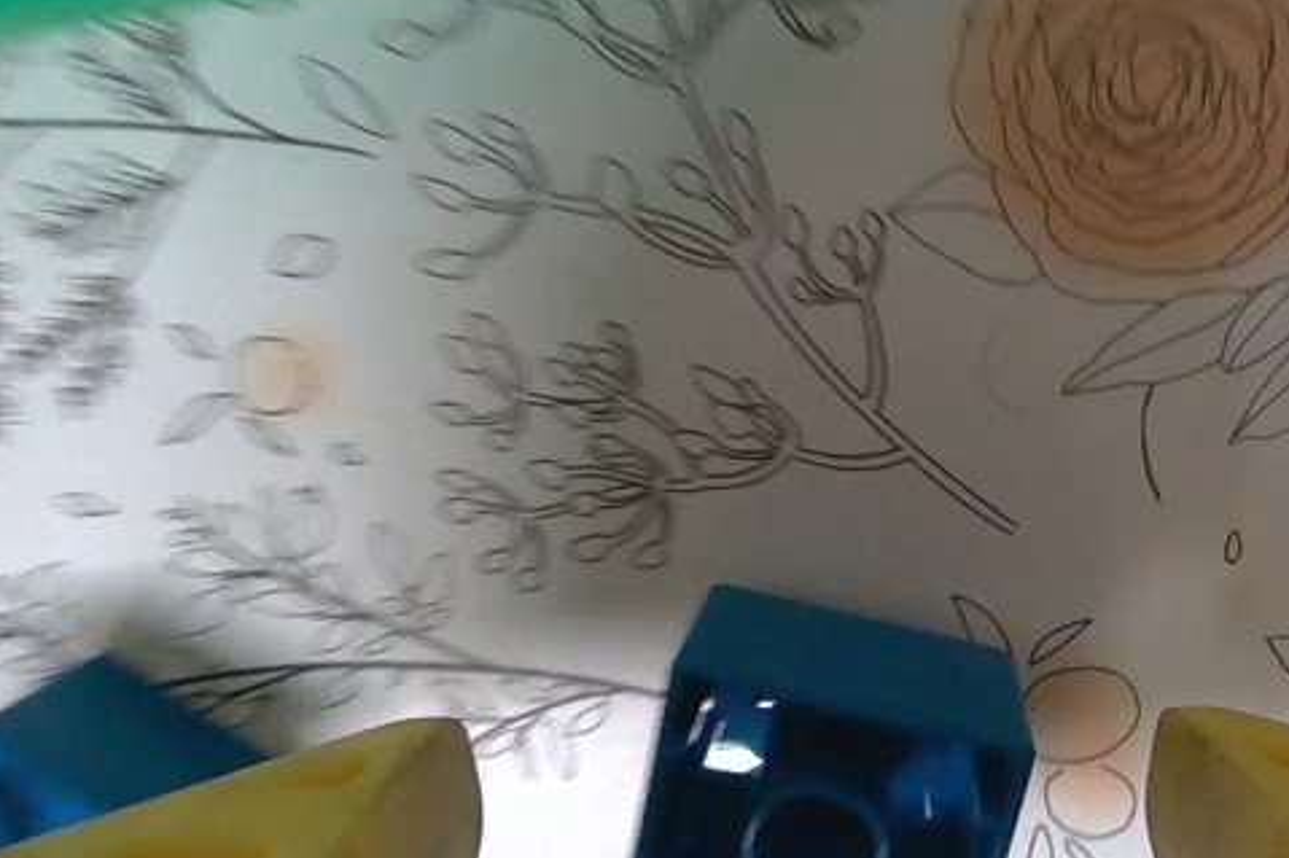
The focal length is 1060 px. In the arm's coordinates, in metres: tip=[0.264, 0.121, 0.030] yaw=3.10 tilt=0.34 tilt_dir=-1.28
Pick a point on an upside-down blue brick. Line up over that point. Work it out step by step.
Upside-down blue brick: at (830, 835)
Spot straight below the gripper: (816, 755)
Offset right in the image ~ 0.001 m
Offset up in the image ~ -0.008 m
Image right, in the arm's axes = (cos(yaw), sin(yaw)) = (cos(3.10), sin(3.10)) = (-0.999, 0.042)
Image up, in the arm's axes = (-sin(yaw), cos(yaw)) = (-0.042, -0.999)
Move = offset right * image right + offset up * image up = 0.001 * (-0.999, 0.042) + (-0.008) * (-0.042, -0.999) = (-0.001, 0.008) m
Goal = tip + move = (0.264, 0.121) + (-0.001, 0.008) = (0.263, 0.129) m
Length of the move = sqrt((-0.001)**2 + 0.008**2) = 0.008 m
Already lined up (within 0.02 m)? 0.008 < 0.02, so yes
